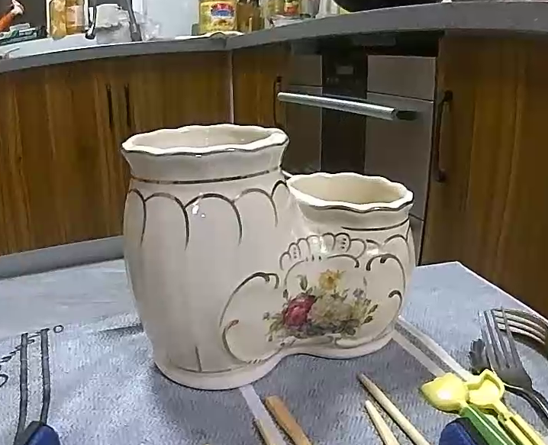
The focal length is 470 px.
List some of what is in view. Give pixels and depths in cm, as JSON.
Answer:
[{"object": "cream two-pot ceramic holder", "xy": [252, 263], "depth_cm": 22.2}, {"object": "yellow sealing clip", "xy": [519, 439], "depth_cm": 19.8}]

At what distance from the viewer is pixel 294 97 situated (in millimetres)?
1122

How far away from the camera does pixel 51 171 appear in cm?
150.6

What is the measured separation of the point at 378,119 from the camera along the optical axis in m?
0.889

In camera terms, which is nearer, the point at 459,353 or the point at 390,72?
the point at 459,353

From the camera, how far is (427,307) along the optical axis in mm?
344

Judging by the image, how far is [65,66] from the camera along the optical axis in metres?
1.422

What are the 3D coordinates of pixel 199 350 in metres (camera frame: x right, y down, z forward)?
(-0.038, 0.066, 0.235)

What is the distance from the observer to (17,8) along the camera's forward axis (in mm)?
1807

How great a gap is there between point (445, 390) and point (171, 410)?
0.153 m

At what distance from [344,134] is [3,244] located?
125.5 centimetres

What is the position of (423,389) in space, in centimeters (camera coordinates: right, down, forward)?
(8.7, 9.2, 24.6)

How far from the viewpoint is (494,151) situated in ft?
2.056

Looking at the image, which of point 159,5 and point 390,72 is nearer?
point 390,72

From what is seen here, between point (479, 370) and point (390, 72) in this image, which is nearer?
point (479, 370)

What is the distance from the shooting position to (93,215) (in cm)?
161.5

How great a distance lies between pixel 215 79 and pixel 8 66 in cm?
73.0

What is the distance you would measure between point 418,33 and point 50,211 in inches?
52.67
